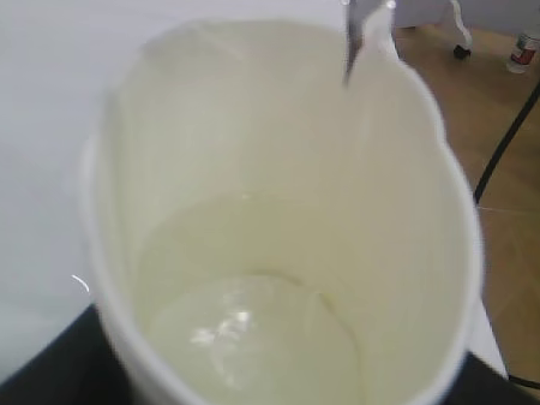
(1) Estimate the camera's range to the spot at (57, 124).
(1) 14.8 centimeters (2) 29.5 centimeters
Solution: 2
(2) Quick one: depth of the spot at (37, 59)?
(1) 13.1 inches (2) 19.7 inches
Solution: 1
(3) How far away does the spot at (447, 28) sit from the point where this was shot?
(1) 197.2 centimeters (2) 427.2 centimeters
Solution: 1
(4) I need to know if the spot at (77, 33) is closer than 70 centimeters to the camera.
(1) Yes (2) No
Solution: 1
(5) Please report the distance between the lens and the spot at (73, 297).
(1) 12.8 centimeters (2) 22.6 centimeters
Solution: 2
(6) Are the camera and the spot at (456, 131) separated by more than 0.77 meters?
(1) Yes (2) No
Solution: 1
